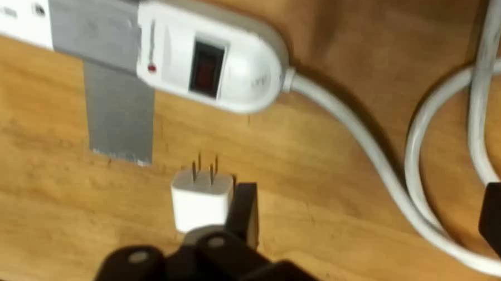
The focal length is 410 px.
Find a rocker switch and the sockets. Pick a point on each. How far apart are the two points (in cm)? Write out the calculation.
Rocker switch: at (207, 70), depth ≈ 22.6 cm
Sockets: at (8, 12), depth ≈ 22.4 cm
Offset across the image ≈ 11.2 cm
Depth offset = 22.6 − 22.4 = 0.2 cm
Distance = √(offset across the image² + depth offset²) = √(11.2² + 0.2²) = 11.2 cm
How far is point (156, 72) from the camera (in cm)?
23.3
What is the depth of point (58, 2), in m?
0.219
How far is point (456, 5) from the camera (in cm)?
21.9
